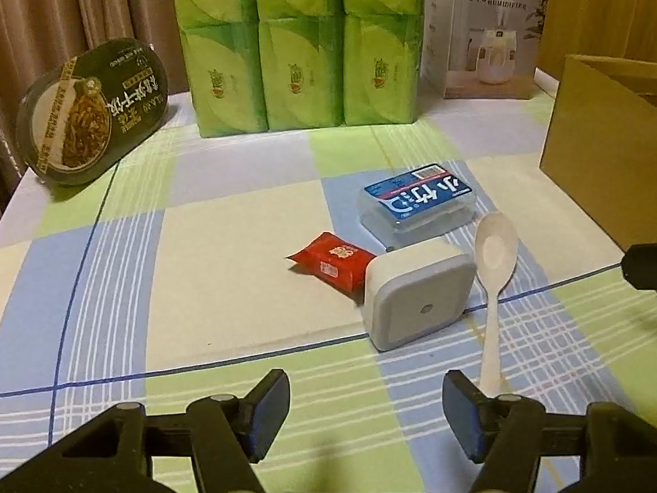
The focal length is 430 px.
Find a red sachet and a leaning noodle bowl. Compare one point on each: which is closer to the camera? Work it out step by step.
Red sachet: at (332, 259), depth ≈ 28.3 cm
Leaning noodle bowl: at (94, 108), depth ≈ 36.2 cm
Comparison: 28.3 < 36.2
Closer: red sachet
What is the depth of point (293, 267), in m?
0.31
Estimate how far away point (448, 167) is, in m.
0.40
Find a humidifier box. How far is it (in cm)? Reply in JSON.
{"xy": [486, 27], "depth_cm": 45.1}
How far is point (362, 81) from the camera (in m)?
0.42
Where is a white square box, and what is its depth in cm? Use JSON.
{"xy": [418, 293], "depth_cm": 23.2}
